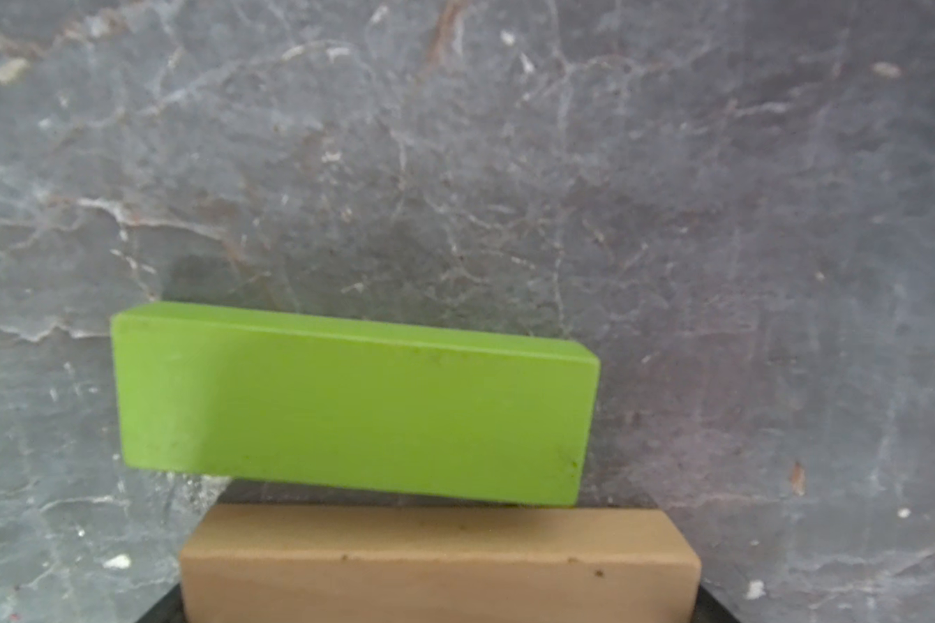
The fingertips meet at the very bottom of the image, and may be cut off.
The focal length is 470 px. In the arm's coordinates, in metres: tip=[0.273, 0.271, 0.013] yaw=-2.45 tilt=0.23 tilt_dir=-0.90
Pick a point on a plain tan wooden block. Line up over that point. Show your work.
Plain tan wooden block: at (437, 600)
Where the gripper would land: (441, 614)
Error right in the image ≈ -0.001 m
Error up in the image ≈ 0.010 m
Image right, in the arm's axes = (cos(yaw), sin(yaw)) = (cos(-2.45), sin(-2.45)) = (-0.770, -0.638)
Image up, in the arm's axes = (-sin(yaw), cos(yaw)) = (0.638, -0.770)
Move = error right × image right + error up × image up = -0.001 × (-0.770, -0.638) + 0.010 × (0.638, -0.770) = (0.007, -0.007) m
Target = tip + move = (0.273, 0.271) + (0.007, -0.007) = (0.280, 0.264) m
Distance to move = √(0.007² + (-0.007)²) = 0.010 m
Lined up already (within 0.02 m)? 0.010 < 0.02, so yes
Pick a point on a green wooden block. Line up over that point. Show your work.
Green wooden block: at (352, 406)
Where the gripper would land: (441, 614)
Error right in the image ≈ -0.016 m
Error up in the image ≈ 0.044 m
Image right, in the arm's axes = (cos(yaw), sin(yaw)) = (cos(-2.45), sin(-2.45)) = (-0.770, -0.638)
Image up, in the arm's axes = (-sin(yaw), cos(yaw)) = (0.638, -0.770)
Move = error right × image right + error up × image up = -0.016 × (-0.770, -0.638) + 0.044 × (0.638, -0.770) = (0.040, -0.024) m
Target = tip + move = (0.273, 0.271) + (0.040, -0.024) = (0.313, 0.247) m
Distance to move = √(0.040² + (-0.024)²) = 0.047 m
Lined up already (within 0.02 m)? 0.047 ≥ 0.02, so no
